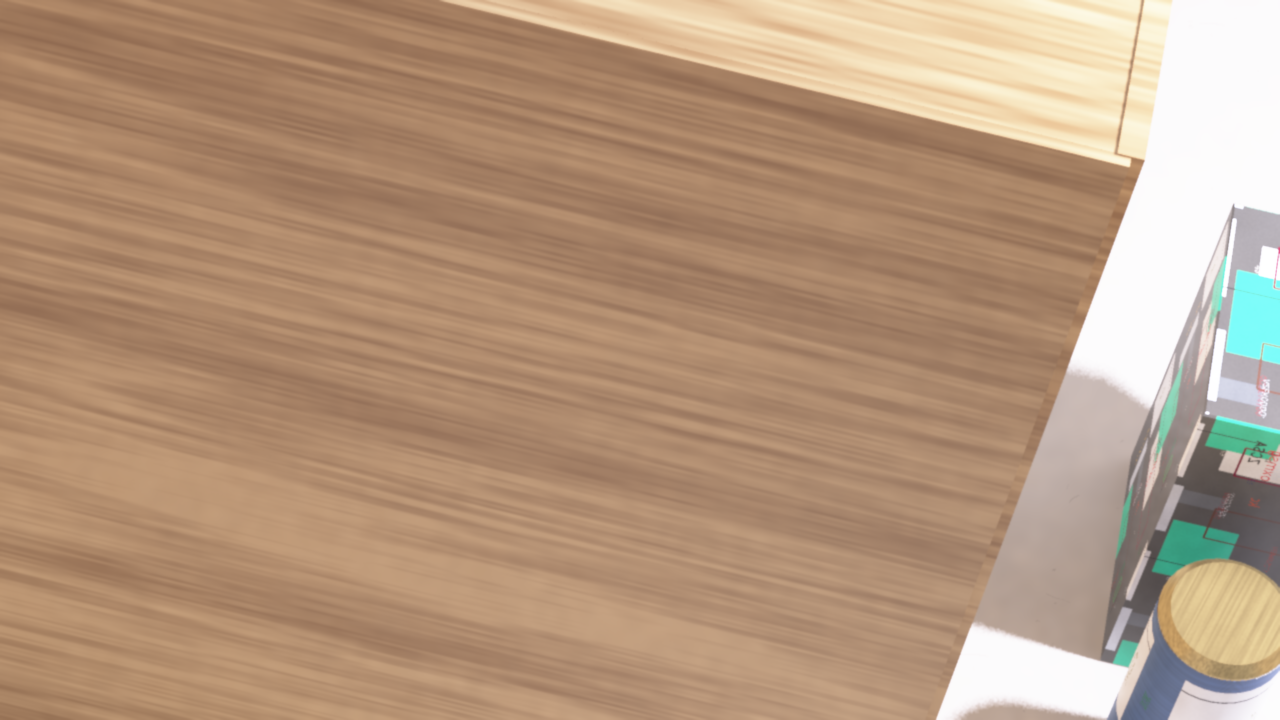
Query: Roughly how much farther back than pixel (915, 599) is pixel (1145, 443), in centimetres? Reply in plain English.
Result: 35 cm, approximately.
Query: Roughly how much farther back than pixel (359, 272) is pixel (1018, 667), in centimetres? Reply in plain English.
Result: 42 cm, approximately.
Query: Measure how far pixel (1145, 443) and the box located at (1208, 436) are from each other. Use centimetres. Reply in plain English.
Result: 16 cm or so.
